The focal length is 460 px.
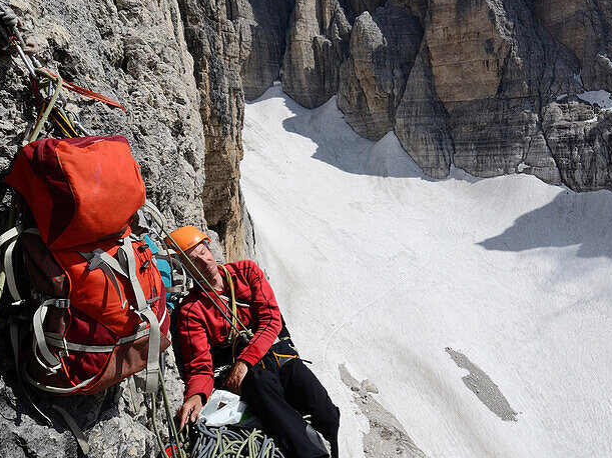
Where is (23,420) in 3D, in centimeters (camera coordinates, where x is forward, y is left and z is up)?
(277, 146, -99)

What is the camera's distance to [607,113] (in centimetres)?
3162

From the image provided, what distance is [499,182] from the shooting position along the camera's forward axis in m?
33.1

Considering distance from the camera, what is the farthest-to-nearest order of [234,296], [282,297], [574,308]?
1. [574,308]
2. [282,297]
3. [234,296]

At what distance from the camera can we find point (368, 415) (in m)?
10.1

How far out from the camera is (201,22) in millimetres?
10706

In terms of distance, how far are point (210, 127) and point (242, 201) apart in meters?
6.20

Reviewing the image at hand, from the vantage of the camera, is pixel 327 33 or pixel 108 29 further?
pixel 327 33

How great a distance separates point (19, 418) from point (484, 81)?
3859 cm

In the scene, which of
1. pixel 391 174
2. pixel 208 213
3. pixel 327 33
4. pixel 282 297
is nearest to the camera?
pixel 208 213

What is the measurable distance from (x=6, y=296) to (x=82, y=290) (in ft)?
1.51

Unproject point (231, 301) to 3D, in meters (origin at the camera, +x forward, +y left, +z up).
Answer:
(4.84, 0.70, -0.70)

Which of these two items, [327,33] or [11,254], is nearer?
[11,254]

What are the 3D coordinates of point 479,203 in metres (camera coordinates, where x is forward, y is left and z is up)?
(32.55, -12.92, 1.97)

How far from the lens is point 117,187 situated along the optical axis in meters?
2.76

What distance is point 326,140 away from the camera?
39.9 metres

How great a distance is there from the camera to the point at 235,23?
4346cm

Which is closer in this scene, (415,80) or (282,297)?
(282,297)

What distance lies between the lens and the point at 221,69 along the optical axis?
12.4 m

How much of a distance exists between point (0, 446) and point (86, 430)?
486mm

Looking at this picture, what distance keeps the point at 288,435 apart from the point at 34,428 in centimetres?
206

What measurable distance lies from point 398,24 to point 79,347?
4424cm

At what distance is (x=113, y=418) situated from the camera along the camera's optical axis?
330cm
